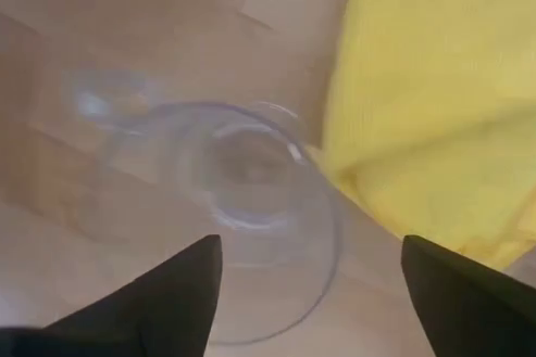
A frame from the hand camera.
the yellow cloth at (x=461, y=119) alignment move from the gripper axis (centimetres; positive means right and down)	6.5, -3.3
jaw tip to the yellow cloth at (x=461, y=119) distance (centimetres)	9.3
